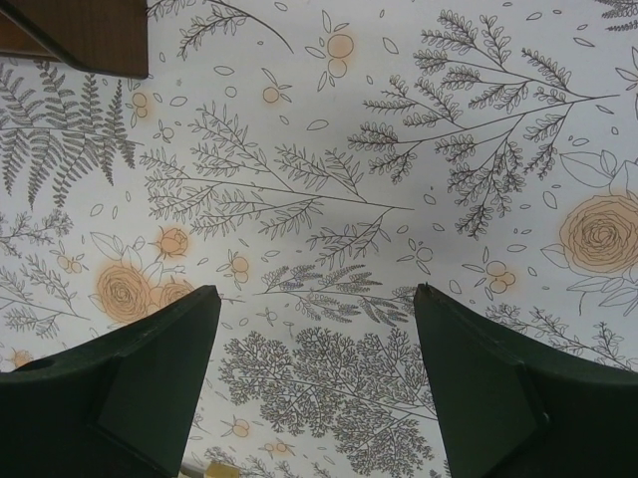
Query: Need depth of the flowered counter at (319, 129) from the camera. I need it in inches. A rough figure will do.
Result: 8 in
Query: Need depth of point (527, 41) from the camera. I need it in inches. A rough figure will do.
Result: 7 in
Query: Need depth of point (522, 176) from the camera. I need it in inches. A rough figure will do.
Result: 7 in
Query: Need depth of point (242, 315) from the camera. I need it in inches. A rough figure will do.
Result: 10 in
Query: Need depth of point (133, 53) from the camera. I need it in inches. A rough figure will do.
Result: 8 in
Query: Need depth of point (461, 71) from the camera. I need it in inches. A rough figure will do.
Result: 7 in
